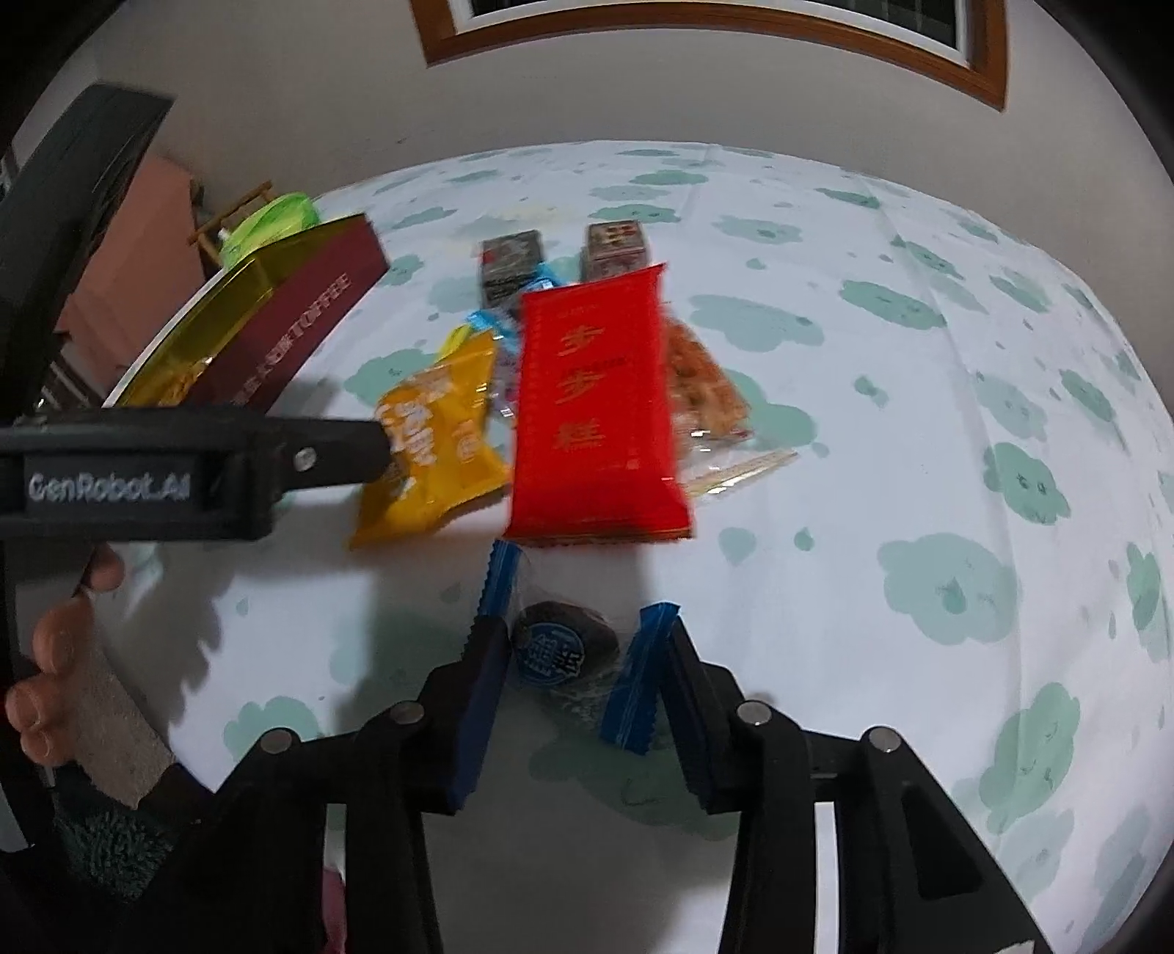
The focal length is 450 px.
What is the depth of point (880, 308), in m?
0.196
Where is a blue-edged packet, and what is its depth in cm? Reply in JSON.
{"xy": [596, 674], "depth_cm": 10.7}
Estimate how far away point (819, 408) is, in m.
0.163
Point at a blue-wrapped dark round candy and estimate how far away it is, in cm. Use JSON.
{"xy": [560, 641], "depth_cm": 10.4}
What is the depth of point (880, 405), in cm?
16.1
